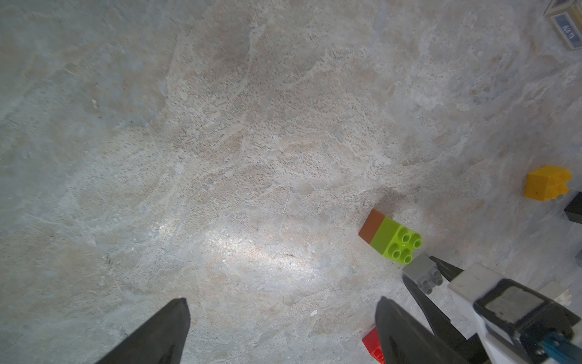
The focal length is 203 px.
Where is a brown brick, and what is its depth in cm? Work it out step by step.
Location: (372, 225)
Edges: (363, 239), (379, 212)
Size in the image = sqrt((379 - 363)**2 + (239 - 212)**2) = 31 px
Real size ~ 3.1 cm
Distance from the camera = focal length * real size / size in the image = 203 * 3.1 / 31 = 20.3 cm
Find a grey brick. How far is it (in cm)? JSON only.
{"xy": [422, 274], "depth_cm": 23.0}
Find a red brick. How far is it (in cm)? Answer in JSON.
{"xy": [373, 346], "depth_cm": 25.8}
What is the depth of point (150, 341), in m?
0.068
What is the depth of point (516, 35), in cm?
19.1
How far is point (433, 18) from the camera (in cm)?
16.8
